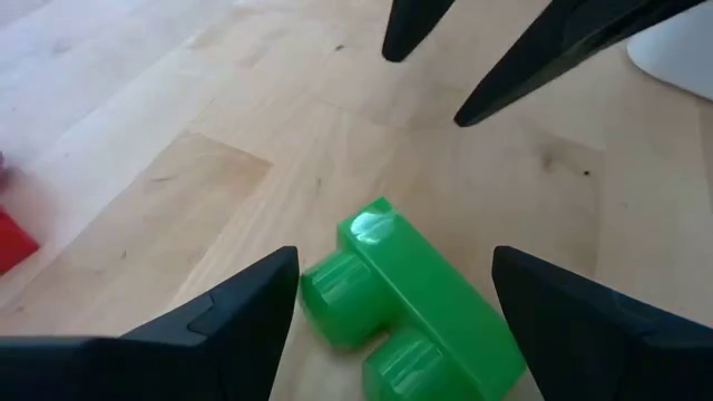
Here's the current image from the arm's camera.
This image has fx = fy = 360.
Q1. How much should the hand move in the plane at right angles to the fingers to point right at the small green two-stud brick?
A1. 0.4 cm to the right / 0.4 cm down

